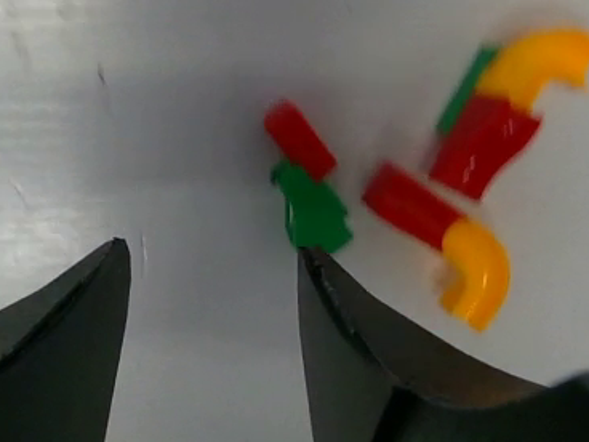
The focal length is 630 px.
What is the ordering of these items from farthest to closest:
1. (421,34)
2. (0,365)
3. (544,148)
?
(544,148)
(421,34)
(0,365)

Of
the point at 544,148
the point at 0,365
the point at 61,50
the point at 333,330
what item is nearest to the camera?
the point at 0,365

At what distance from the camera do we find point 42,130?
18.8 centimetres

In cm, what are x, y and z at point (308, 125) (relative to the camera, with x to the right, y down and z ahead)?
(0.4, -3.0, 19.5)

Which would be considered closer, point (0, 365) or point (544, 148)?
point (0, 365)

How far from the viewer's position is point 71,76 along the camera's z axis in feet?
0.60

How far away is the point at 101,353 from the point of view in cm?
12.0

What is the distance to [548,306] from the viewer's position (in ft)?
0.83

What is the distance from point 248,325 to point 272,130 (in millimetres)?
74

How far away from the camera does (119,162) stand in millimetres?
197

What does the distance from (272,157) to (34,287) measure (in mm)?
91

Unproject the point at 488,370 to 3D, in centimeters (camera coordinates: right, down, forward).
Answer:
(2.4, 1.8, 8.0)

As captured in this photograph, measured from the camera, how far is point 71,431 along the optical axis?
0.10m

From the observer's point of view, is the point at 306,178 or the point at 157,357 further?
the point at 157,357

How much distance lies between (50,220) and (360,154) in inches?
4.15

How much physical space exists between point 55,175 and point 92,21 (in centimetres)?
5.0

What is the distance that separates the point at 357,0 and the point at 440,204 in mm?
70

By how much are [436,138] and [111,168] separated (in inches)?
4.32

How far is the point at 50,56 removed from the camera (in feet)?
0.59

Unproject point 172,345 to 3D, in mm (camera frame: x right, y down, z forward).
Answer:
(-44, 44, 224)

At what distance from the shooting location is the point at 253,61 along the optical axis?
195 mm

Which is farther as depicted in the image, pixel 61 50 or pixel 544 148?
pixel 544 148

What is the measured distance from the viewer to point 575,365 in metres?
0.27
